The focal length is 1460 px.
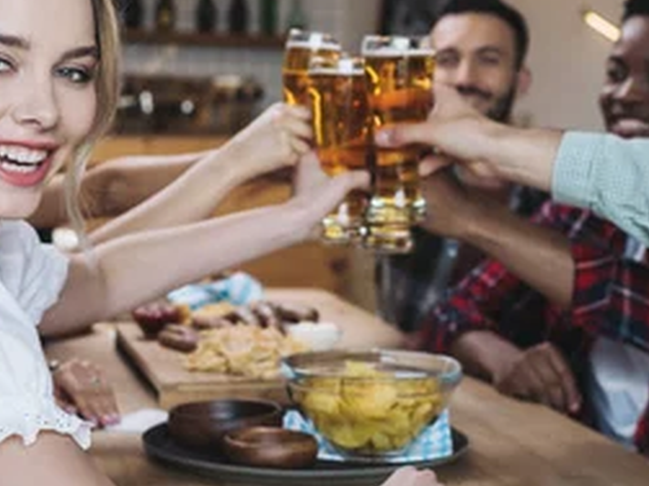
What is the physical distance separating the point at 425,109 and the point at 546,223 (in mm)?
755

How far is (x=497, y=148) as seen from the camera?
203 centimetres

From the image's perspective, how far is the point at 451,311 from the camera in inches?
109

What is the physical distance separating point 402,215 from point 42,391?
0.99 m

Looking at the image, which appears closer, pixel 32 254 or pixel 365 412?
pixel 365 412

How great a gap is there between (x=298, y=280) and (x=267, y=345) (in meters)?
2.86

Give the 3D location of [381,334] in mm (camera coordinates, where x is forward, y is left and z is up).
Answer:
(2832, -111, -179)

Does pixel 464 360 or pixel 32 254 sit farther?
pixel 464 360

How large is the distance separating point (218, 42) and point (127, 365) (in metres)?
4.70

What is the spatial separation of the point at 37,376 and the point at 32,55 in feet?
1.14

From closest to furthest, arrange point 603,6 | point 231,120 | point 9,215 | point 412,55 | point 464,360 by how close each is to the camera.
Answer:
point 9,215 → point 412,55 → point 464,360 → point 603,6 → point 231,120

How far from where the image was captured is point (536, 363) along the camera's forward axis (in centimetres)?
225

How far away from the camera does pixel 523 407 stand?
2150mm

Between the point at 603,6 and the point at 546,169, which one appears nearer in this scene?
the point at 546,169

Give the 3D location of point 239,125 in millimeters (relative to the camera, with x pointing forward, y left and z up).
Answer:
(6289, 367, 506)

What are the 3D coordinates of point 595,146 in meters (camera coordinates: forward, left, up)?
(1.95, -0.36, 0.13)

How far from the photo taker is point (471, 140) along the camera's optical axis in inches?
80.5

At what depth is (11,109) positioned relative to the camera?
1.37m

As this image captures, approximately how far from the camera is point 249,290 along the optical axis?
3.13 metres

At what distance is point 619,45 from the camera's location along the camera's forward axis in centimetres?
278

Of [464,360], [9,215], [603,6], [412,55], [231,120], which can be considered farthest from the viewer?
[231,120]

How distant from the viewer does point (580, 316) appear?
7.28 ft

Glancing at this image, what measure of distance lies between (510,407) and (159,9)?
16.9 ft
